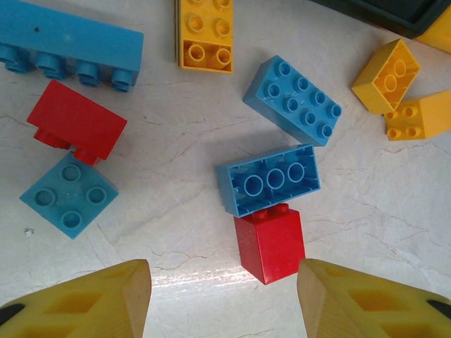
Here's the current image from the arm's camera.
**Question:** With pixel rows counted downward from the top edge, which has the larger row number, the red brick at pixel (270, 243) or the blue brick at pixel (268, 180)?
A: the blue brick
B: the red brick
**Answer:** B

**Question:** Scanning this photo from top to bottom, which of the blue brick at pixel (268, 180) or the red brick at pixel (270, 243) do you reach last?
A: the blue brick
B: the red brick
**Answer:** B

